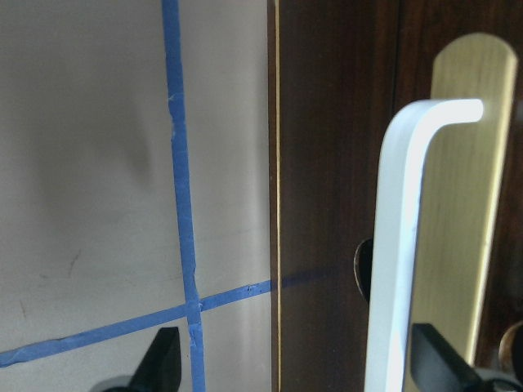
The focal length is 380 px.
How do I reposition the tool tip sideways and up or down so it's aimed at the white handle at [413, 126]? right: 3.3 cm / up: 8.4 cm
